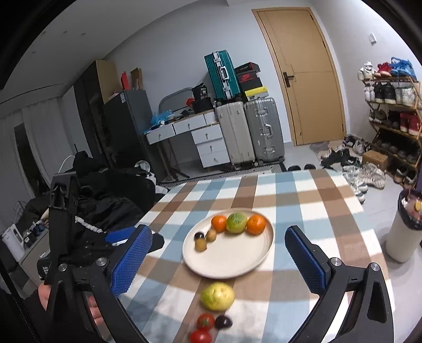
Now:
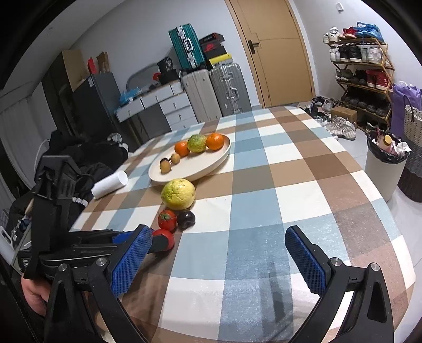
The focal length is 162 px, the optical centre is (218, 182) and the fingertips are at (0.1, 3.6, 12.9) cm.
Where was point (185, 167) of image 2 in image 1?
[222, 252]
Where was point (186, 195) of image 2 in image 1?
[226, 305]
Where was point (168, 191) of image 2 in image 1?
[209, 298]
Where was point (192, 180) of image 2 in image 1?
[231, 277]
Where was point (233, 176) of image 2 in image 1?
[272, 275]
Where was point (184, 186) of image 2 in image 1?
[226, 296]
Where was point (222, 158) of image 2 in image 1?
[264, 256]
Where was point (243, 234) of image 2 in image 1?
out of view
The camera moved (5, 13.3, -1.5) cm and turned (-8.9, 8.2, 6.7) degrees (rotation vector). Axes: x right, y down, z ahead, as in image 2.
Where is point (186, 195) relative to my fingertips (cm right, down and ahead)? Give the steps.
Same point in image 1: (226, 305)
Lens distortion: too large to triangulate
Estimated depth ≈ 23.9 cm
Right of the camera = (x - centre x) · depth / focal length = (186 - 218) · 23.9 / 162 = -4.7 cm
Down from the camera = (y - centre y) · depth / focal length = (195 - 182) · 23.9 / 162 = 1.9 cm
Offset = (right, down, depth) - fingertips = (-4.7, 1.9, 23.9) - (0.1, 3.6, 12.9) = (-4.8, -1.7, 11.0) cm
Is that point where the fingertips would close? no
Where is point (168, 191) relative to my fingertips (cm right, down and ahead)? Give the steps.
Same point in image 1: (209, 298)
Lens distortion: too large to triangulate
Estimated depth ≈ 23.8 cm
Right of the camera ≈ -7.6 cm
Down from the camera ≈ 1.4 cm
Offset = (right, down, depth) - fingertips = (-7.6, 1.4, 23.8) - (0.1, 3.6, 12.9) = (-7.7, -2.2, 10.9) cm
Is that point where the fingertips would close? no
